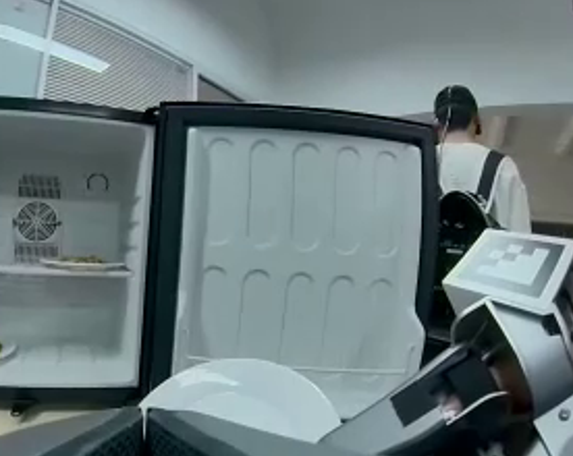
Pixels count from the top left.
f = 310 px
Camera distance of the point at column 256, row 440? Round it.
8 centimeters
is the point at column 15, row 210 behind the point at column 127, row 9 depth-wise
Nope
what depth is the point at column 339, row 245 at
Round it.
47 centimeters
